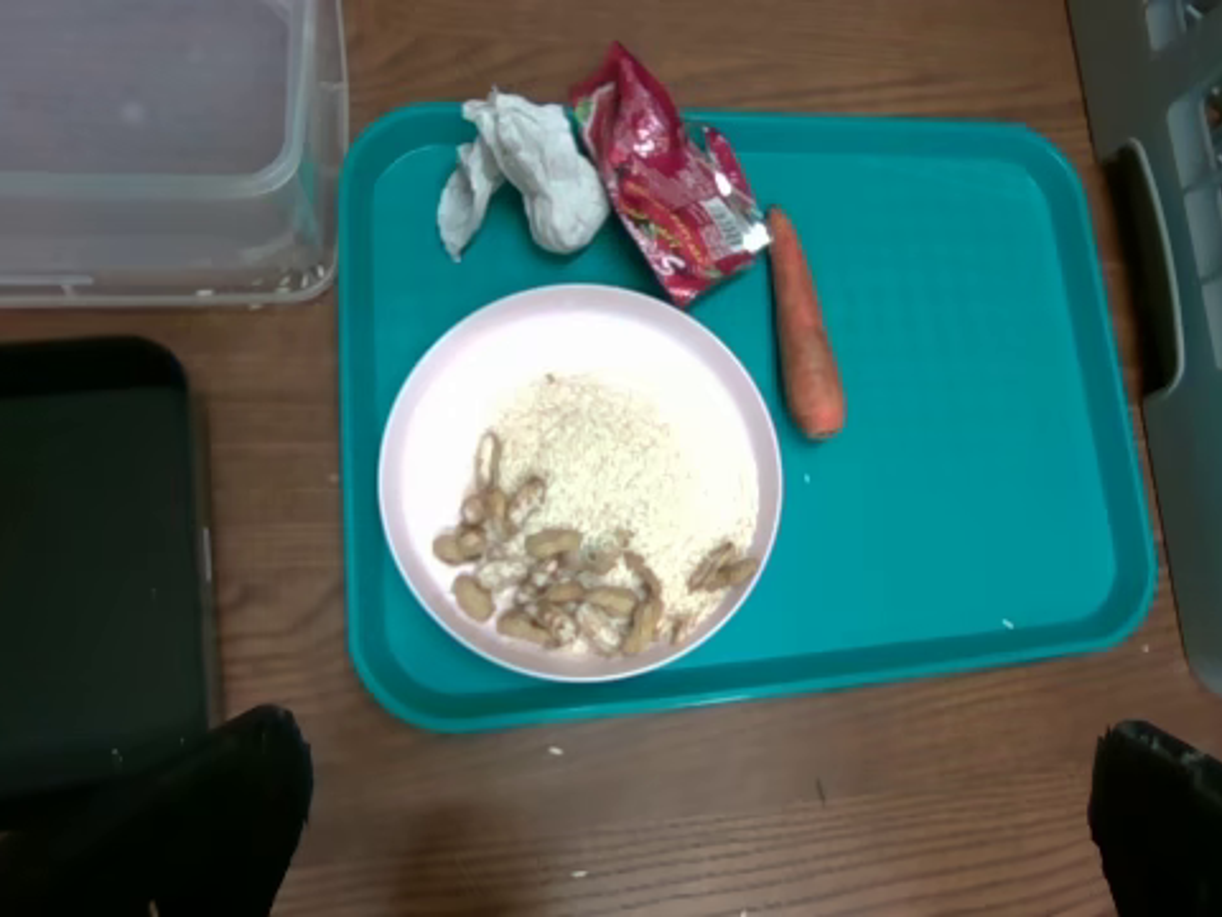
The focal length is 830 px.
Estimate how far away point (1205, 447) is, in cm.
44.3
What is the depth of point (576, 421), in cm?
39.5
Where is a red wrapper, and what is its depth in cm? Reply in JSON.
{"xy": [675, 179], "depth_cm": 42.8}
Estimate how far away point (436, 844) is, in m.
0.36
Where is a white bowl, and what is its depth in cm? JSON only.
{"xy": [561, 329], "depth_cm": 40.3}
